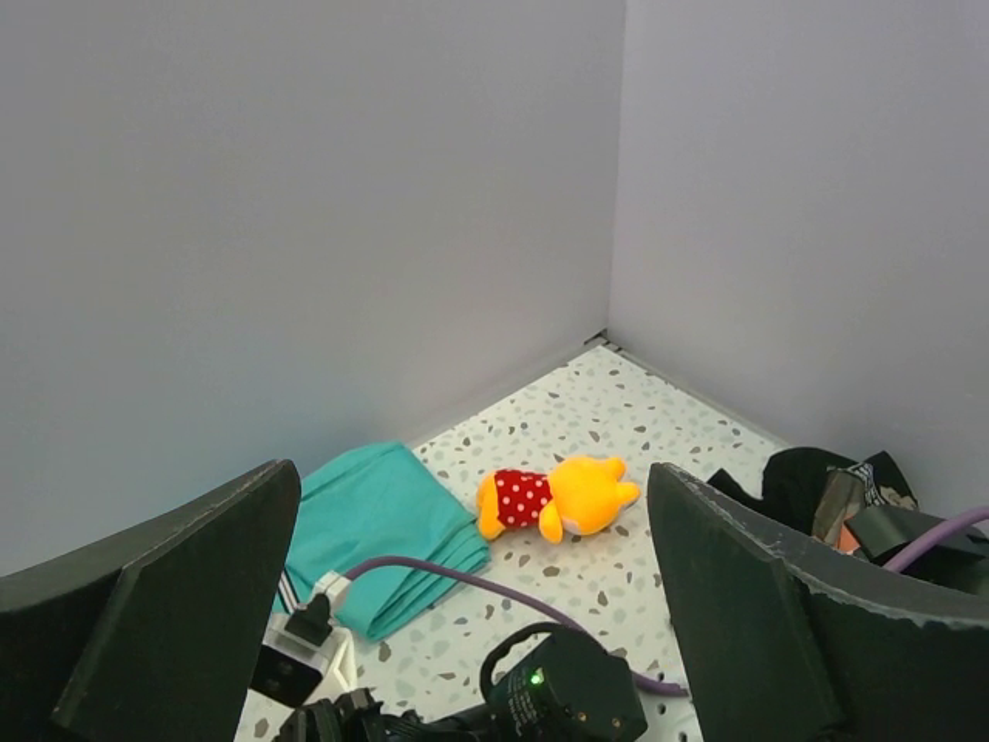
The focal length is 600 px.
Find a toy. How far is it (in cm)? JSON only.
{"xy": [581, 495], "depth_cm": 75.1}
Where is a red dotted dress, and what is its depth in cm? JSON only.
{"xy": [523, 490], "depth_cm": 76.2}
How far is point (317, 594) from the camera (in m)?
0.335
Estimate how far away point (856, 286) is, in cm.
77.1
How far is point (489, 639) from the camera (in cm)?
68.2
